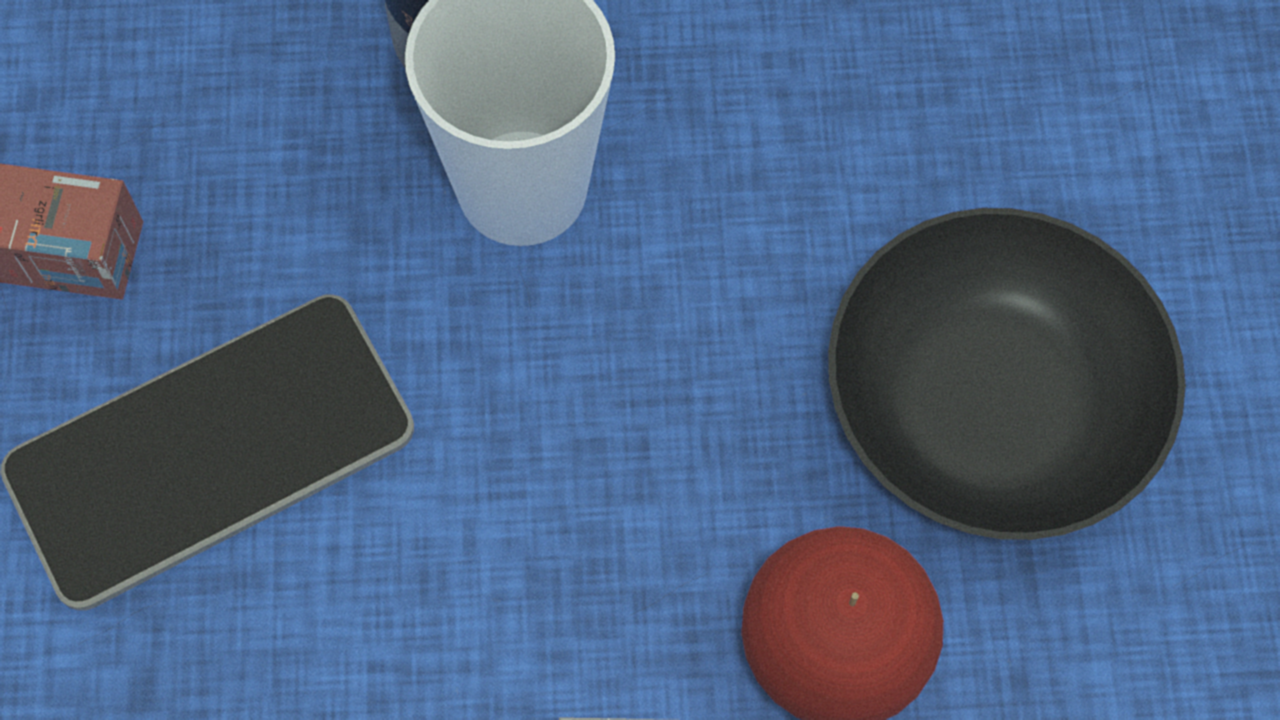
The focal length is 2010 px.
<question>Along the viewing direction, how far away is the bowl @ (1006, 373) in centimetres? Leave out the unit.</question>
<answer>86.2</answer>
<question>Estimate how far from the lens the cup @ (513, 97) is. Measure in centimetres. Leave out the unit.</question>
<answer>88.0</answer>
<question>distance from camera to the phone @ (205, 451) in centimetres? Leave out the unit.</question>
<answer>84.0</answer>
